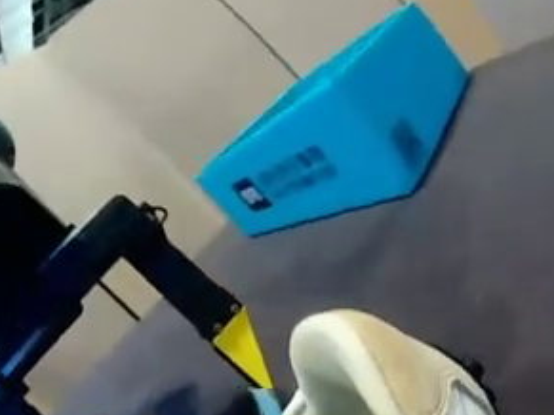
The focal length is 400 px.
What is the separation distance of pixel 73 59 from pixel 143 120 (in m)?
0.477

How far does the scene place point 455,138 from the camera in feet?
1.425

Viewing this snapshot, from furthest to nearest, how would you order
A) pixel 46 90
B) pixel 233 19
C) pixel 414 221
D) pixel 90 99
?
pixel 233 19 → pixel 90 99 → pixel 46 90 → pixel 414 221

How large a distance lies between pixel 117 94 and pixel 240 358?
6.086 feet

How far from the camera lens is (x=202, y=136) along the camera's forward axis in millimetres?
1897

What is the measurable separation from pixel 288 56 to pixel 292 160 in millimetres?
1700

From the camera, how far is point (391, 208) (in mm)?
416

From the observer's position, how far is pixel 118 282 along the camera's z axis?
1.485 metres

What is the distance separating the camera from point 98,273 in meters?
0.161

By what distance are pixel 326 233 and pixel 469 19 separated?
2.101 meters

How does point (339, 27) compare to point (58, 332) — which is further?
point (339, 27)

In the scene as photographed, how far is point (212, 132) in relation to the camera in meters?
1.911

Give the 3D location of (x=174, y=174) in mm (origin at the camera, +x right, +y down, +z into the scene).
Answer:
(-478, -164, 1850)

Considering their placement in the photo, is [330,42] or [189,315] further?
[330,42]

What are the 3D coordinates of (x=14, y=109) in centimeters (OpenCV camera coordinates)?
(-108.3, -47.2, 141.7)

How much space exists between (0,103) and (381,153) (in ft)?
5.396

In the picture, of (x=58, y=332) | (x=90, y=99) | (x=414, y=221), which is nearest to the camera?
(x=58, y=332)

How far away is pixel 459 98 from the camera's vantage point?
51.9 cm

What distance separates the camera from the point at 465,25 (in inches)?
76.57

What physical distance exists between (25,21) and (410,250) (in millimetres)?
6188

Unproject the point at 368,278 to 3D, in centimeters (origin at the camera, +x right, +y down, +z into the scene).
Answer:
(8.1, 5.9, 34.0)

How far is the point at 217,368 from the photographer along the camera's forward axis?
389mm

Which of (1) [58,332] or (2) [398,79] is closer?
(1) [58,332]
